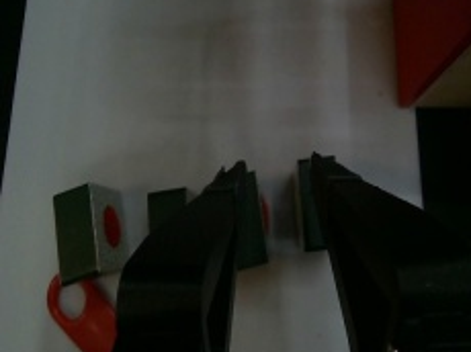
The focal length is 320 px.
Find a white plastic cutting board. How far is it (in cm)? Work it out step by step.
Location: (185, 80)
Opposite edges: (9, 147), (416, 147)
Apparent size = 416 - 9 = 407 px
Actual size: about 27.4 cm
Distance = focal length * actual size / apparent size = 320 * 27.4 / 407 = 21.5 cm
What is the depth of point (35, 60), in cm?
22.4
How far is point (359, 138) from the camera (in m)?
0.22
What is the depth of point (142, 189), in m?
0.21
